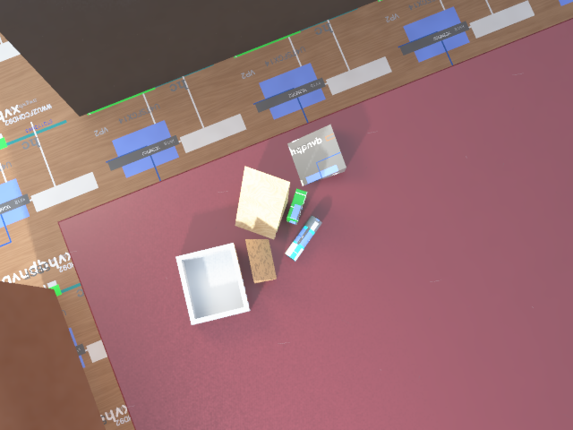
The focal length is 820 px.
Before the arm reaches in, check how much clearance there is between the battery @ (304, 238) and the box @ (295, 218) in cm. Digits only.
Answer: 0.9
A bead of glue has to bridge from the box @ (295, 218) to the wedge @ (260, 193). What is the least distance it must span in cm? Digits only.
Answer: 0.7
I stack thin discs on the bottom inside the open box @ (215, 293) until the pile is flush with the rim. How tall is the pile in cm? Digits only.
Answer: 2.9
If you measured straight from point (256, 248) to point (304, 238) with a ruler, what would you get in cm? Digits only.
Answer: 7.1
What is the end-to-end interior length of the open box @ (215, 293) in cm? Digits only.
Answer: 8.1
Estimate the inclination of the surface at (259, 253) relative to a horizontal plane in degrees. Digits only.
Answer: 64
